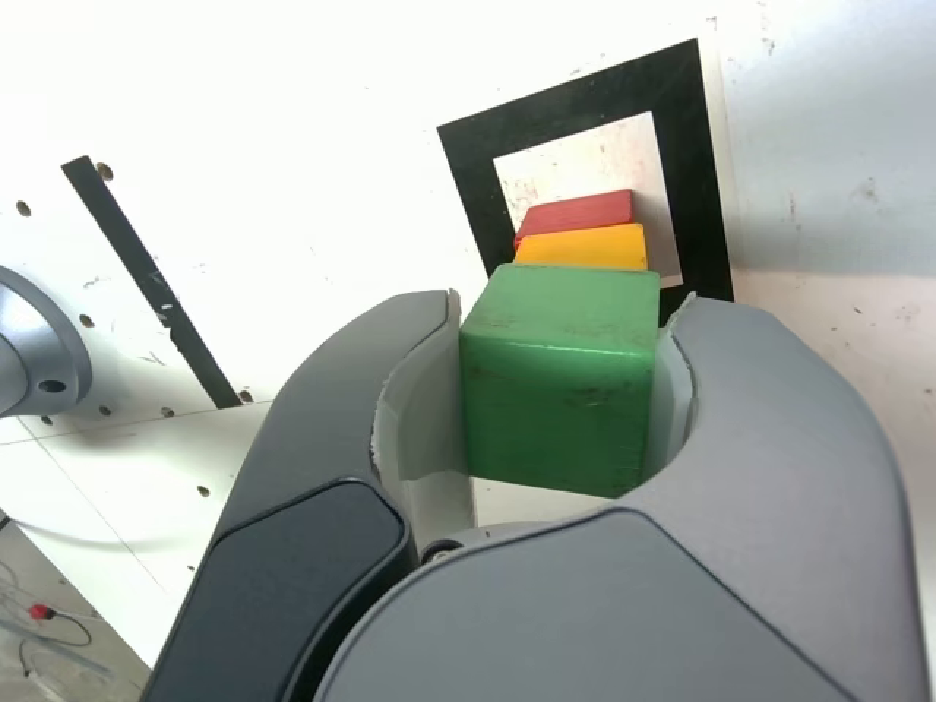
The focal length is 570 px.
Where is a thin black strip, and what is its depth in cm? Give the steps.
Location: (82, 174)
Opposite edges: (74, 162), (229, 406)
Apparent size = √((229 − 74)² + (406 − 162)²) = 289 px
Actual size ≈ 14.9 cm
Depth = focal length × actual size ÷ apparent size = 570 × 14.9 ÷ 289 = 29.4 cm
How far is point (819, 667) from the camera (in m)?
0.049
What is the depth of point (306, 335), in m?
0.297
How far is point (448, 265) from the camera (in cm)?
25.6
